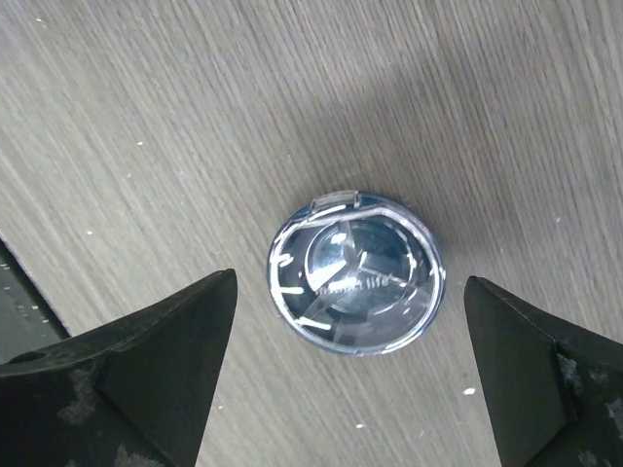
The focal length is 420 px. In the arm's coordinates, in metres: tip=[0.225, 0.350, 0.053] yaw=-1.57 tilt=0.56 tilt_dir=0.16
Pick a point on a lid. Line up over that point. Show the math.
Lid: pixel (356, 269)
Where the gripper would land: (352, 260)
Offset right in the image: about 0.002 m
Offset up in the image: about -0.005 m
Image right, in the arm's axes = (cos(yaw), sin(yaw)) = (cos(-1.57), sin(-1.57)) = (0.001, -1.000)
Image up, in the arm's axes = (-sin(yaw), cos(yaw)) = (1.000, 0.001)
Move = offset right * image right + offset up * image up = 0.002 * (0.001, -1.000) + (-0.005) * (1.000, 0.001) = (-0.005, -0.002) m
Target = tip + move = (0.225, 0.350) + (-0.005, -0.002) = (0.220, 0.348) m
Distance to move = sqrt((-0.005)^2 + (-0.002)^2) = 0.005 m
Lined up before the move (within 0.02 m)? 0.005 < 0.02, so yes
